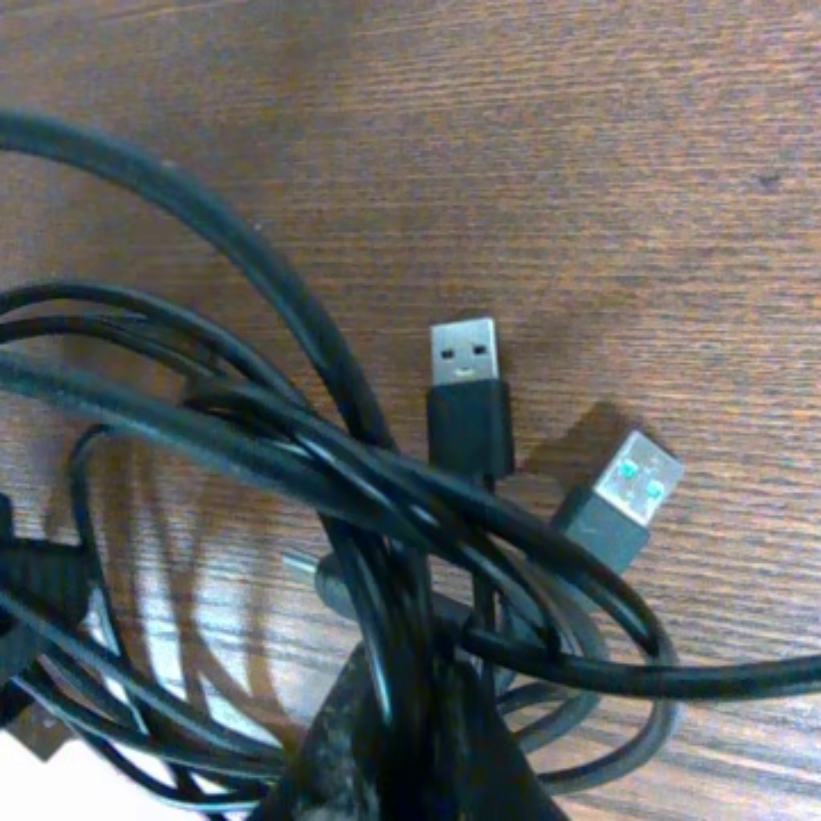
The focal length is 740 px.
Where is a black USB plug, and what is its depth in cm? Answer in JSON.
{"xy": [470, 441], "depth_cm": 13.5}
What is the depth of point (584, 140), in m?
0.14
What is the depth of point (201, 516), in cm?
16.2
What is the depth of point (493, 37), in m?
0.14
